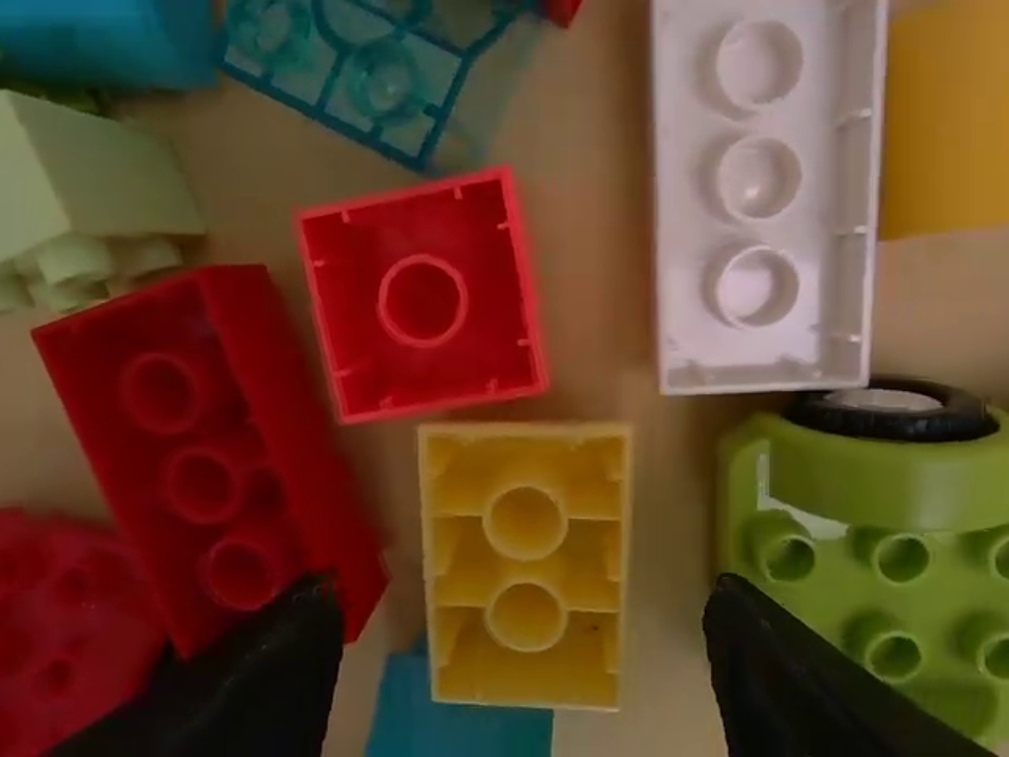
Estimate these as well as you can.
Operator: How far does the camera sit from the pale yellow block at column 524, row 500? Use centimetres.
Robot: The depth is 9.7 centimetres.
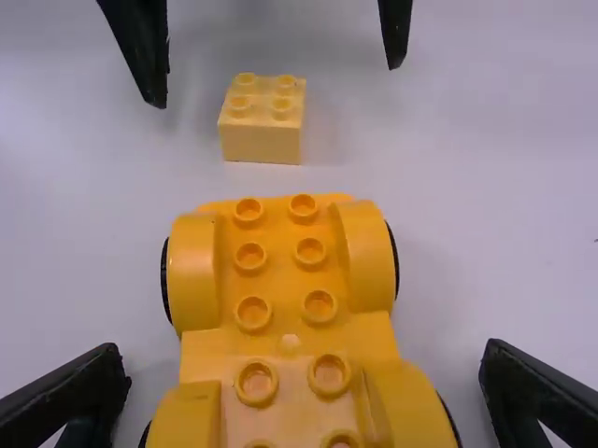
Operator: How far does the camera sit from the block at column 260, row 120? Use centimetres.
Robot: The depth is 14.0 centimetres.
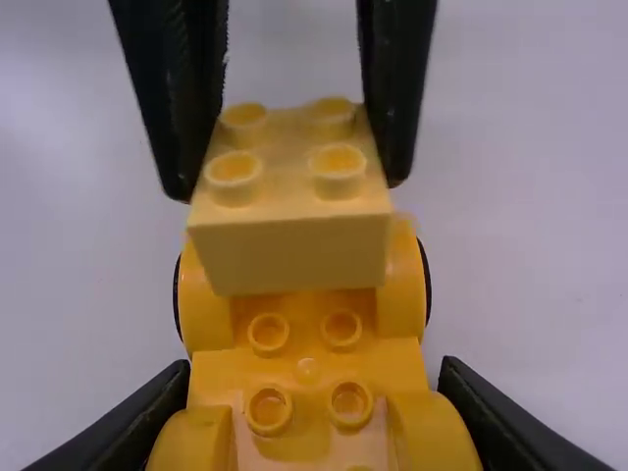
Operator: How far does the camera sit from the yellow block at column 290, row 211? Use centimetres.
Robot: The depth is 6.0 centimetres.
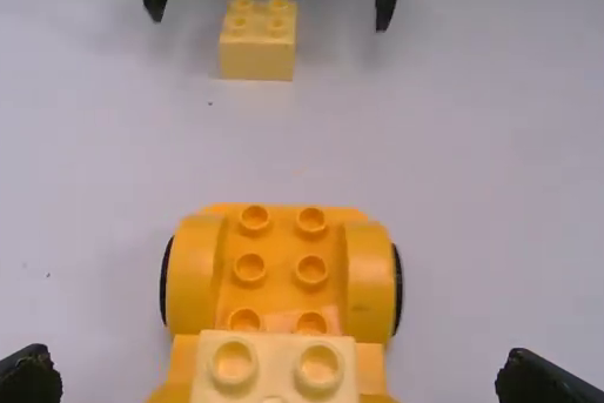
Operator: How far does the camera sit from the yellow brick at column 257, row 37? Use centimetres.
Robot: The depth is 19.5 centimetres.
